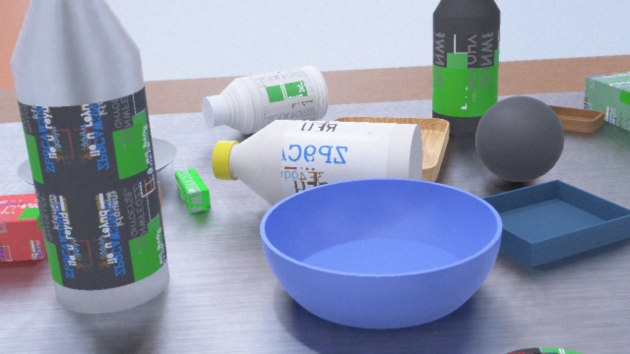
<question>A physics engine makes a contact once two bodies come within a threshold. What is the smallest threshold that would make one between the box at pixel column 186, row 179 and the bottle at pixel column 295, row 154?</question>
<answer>9 mm.</answer>
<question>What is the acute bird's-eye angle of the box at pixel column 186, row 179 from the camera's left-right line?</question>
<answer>69 degrees.</answer>
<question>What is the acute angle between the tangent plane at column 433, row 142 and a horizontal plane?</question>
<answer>0 degrees.</answer>
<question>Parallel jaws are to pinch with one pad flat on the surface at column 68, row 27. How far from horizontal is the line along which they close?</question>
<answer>27 degrees.</answer>
